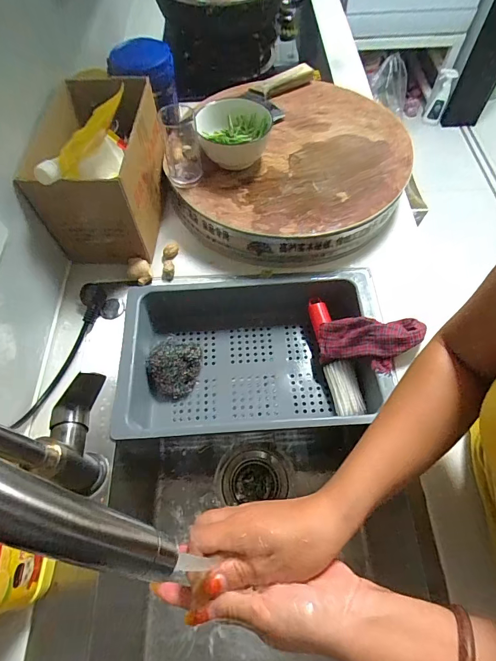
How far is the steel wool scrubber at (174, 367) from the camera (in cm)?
58.9
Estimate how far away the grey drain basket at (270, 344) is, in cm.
57.6
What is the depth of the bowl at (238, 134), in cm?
59.3
